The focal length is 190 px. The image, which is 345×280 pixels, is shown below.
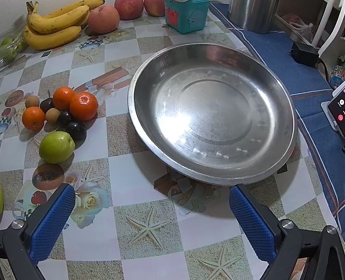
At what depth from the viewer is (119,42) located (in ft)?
1.069

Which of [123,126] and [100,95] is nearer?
[123,126]

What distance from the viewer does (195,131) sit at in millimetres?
239

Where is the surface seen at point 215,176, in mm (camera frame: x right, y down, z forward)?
(44, 38, 185)

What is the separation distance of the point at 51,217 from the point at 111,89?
232mm

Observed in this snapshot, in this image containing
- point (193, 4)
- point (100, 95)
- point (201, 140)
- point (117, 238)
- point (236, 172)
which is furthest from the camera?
point (193, 4)

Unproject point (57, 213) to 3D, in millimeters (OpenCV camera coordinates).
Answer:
(-59, 40, 79)

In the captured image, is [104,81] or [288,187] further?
[104,81]

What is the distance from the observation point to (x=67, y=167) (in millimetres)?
206

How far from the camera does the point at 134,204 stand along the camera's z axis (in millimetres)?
192

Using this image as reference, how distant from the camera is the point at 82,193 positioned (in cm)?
19.2

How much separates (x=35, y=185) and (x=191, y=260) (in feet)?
0.701

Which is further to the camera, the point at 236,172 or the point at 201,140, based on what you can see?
the point at 201,140

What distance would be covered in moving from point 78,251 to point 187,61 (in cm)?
31.4

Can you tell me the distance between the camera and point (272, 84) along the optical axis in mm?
256

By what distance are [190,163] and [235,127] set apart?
0.085m

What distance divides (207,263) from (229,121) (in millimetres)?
182

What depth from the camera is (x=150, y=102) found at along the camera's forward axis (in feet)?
0.818

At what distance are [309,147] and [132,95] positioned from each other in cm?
27.6

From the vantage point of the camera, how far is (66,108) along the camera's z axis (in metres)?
0.230

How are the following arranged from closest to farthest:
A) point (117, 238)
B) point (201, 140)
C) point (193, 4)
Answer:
1. point (117, 238)
2. point (201, 140)
3. point (193, 4)

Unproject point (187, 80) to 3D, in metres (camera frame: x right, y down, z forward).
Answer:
(0.026, -0.094, 0.280)

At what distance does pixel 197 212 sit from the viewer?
191mm
